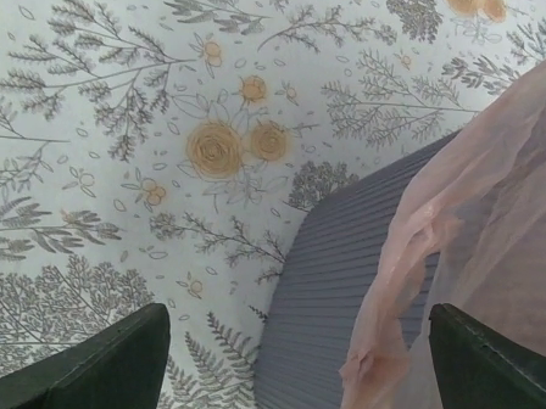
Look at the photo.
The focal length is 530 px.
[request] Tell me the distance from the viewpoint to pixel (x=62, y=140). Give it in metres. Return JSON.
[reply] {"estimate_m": 0.326}
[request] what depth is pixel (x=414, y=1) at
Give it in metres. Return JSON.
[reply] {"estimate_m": 0.456}
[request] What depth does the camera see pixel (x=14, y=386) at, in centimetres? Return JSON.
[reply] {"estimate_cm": 8.7}
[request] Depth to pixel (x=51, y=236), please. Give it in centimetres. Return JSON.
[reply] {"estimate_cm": 31.4}
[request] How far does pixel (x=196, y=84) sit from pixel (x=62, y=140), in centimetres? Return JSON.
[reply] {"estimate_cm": 9.4}
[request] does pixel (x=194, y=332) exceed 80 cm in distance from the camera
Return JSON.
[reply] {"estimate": false}
